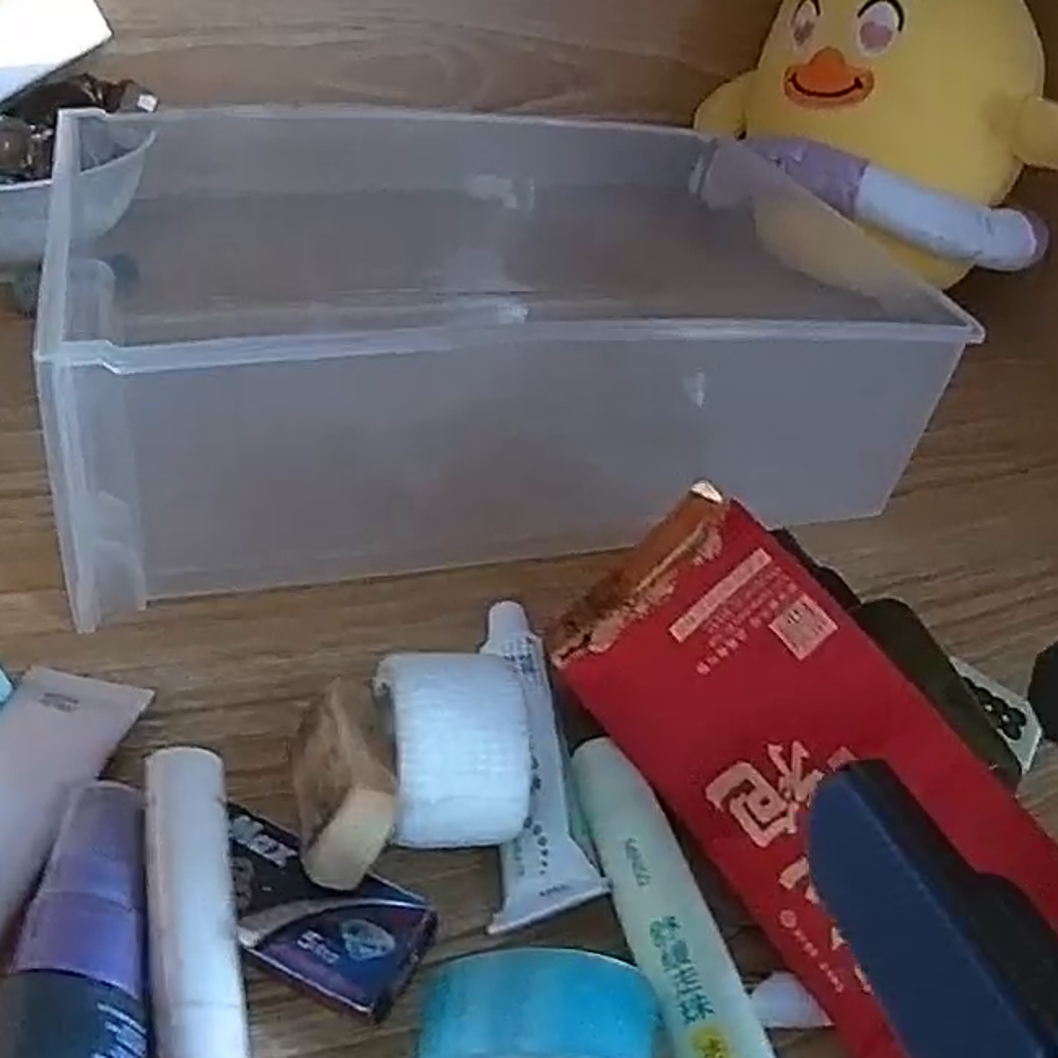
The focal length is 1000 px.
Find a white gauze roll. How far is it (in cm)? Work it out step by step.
Position in the image: (459, 713)
Edge pixels: (447, 655), (468, 844)
Apparent size = √((468 − 447)² + (844 − 655)²) = 190 px
True size ≈ 3.6 cm
Distance = focal length × true size / apparent size = 1000 × 3.6 / 190 = 18.9 cm
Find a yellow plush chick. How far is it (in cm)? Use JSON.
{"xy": [894, 96], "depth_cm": 35.8}
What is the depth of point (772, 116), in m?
0.412
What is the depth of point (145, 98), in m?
0.359
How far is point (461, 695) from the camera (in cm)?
18.2
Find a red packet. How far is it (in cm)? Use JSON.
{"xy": [731, 677], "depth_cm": 19.5}
